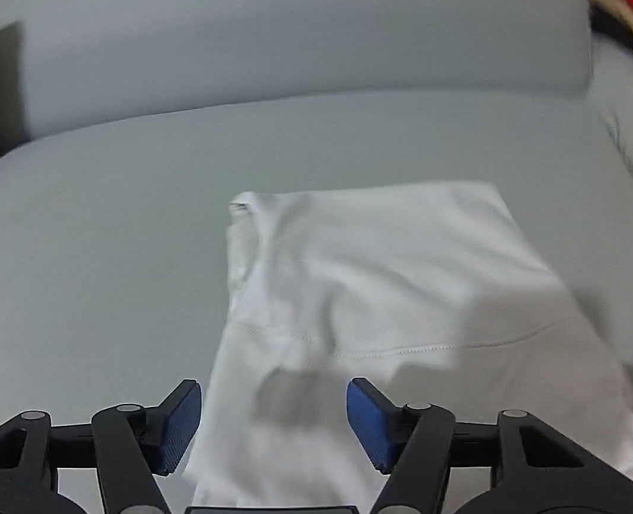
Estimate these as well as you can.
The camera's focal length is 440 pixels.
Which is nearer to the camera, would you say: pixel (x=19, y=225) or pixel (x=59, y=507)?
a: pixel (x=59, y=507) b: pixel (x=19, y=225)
a
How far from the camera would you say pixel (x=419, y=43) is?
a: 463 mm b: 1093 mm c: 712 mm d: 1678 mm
a
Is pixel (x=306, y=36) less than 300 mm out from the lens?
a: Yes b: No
b
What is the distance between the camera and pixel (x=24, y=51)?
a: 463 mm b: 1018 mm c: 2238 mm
a
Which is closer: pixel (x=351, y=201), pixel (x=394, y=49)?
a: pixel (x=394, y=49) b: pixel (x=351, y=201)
b
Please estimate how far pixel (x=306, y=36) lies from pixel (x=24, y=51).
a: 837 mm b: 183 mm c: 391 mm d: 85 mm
c
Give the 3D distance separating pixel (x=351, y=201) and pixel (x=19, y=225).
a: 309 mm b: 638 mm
a
